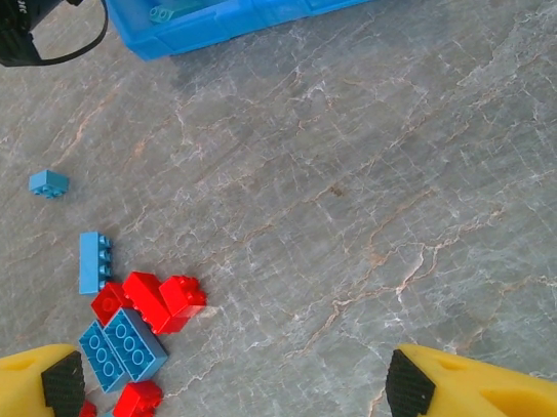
how far forward must the claw go to be level with the light blue brick @ (95,245)
Answer in millimetres.
Answer: 288
Say how far the tool tip is from the on-edge light blue lego @ (141,353). Answer in millimetres.
Answer: 307
Q: lateral offset of the light blue brick @ (95,245) from the end effector's fingertips. Answer in millimetres.
Answer: 142 left
